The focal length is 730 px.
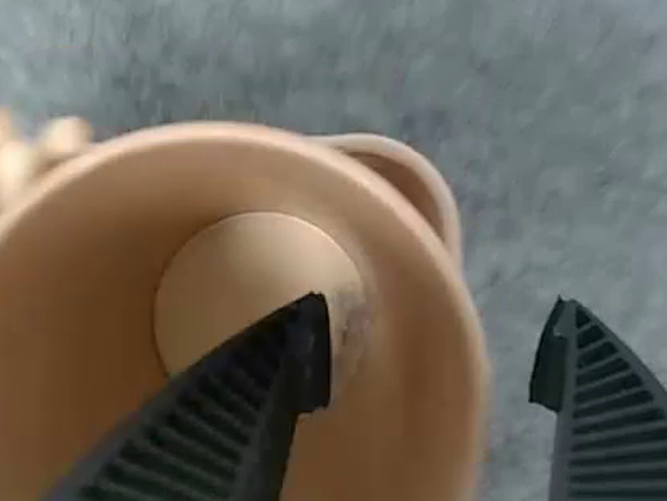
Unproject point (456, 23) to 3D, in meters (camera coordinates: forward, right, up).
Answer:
(0.279, 0.048, 0.089)

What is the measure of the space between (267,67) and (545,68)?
0.360 feet

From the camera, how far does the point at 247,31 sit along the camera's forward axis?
27.2 cm

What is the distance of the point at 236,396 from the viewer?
0.105m

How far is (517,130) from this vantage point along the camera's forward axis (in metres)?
0.282

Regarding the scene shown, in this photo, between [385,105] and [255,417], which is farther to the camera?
[385,105]

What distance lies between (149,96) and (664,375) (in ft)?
0.749

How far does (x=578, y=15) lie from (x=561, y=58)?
20 millimetres

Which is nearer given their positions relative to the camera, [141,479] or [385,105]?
[141,479]

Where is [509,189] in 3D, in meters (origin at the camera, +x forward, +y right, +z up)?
(0.282, 0.069, 0.024)

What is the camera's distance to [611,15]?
285 millimetres

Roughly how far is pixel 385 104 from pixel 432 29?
0.035 m

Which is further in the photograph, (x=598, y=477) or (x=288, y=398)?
(x=288, y=398)

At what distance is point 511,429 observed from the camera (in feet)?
0.932

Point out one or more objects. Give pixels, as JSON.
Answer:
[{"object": "paper cups", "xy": [204, 285]}]

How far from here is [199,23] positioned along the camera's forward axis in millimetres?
271

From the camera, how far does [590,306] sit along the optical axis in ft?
0.938

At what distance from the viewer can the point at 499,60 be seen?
0.281 metres
